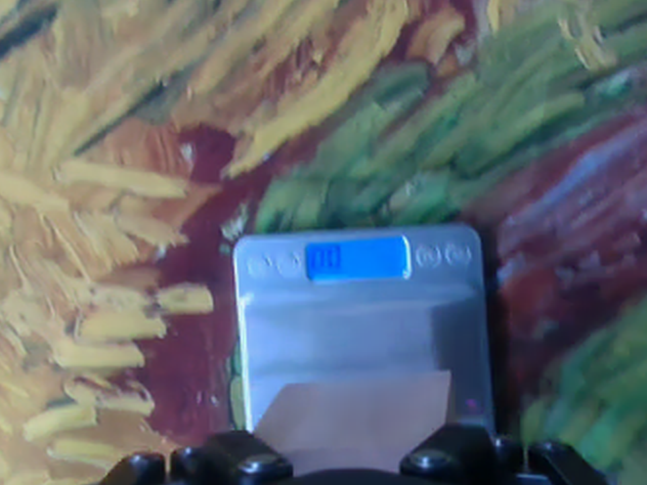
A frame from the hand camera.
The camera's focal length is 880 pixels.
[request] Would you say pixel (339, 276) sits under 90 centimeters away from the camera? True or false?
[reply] True
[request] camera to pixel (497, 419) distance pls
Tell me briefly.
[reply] That's 36.7 centimeters.
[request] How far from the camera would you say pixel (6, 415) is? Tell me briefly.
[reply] 39.1 centimeters.
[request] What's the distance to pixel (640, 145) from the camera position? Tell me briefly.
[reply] The camera is 35.0 centimeters from pixel (640, 145).
